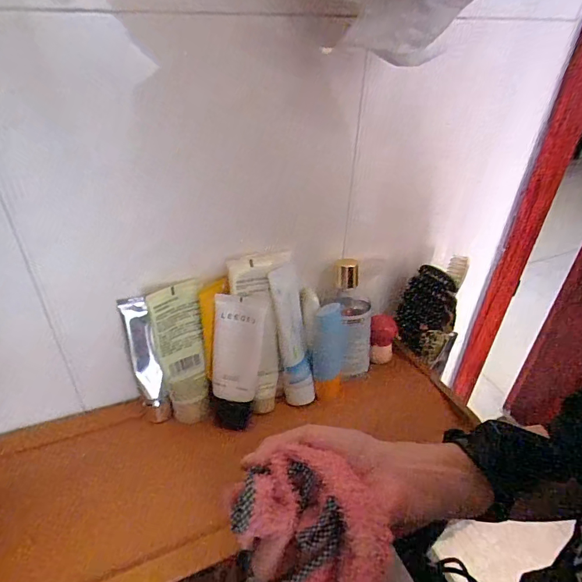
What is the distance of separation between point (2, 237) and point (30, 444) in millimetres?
211

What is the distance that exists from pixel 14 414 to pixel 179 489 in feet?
0.58

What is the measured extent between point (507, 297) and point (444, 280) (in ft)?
0.89

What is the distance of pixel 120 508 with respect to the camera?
36.9 centimetres

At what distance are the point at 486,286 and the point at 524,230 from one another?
0.11 metres

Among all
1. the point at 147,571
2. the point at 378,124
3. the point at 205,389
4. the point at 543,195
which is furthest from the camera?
the point at 543,195

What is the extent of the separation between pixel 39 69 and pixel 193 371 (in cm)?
27.7

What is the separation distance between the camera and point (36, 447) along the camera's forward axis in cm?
40.3

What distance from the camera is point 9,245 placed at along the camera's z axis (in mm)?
324

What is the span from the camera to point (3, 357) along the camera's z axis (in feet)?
1.21

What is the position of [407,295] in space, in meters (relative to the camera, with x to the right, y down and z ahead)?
(0.143, 0.005, 0.509)

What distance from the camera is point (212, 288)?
1.326 feet

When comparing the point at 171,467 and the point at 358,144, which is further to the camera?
the point at 358,144

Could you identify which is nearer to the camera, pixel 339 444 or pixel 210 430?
pixel 339 444

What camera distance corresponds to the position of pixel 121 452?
1.345ft

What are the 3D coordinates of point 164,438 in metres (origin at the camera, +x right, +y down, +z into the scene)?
(-0.128, 0.150, 0.419)

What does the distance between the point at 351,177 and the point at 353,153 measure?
0.165 feet

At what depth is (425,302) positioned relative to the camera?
509 millimetres

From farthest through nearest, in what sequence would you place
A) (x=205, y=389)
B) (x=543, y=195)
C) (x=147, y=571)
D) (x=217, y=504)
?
(x=543, y=195) → (x=205, y=389) → (x=217, y=504) → (x=147, y=571)

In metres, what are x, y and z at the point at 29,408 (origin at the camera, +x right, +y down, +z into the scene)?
(-0.255, 0.115, 0.404)

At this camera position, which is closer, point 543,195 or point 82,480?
point 82,480

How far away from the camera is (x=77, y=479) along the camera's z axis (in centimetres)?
38.8

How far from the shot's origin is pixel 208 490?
383 millimetres
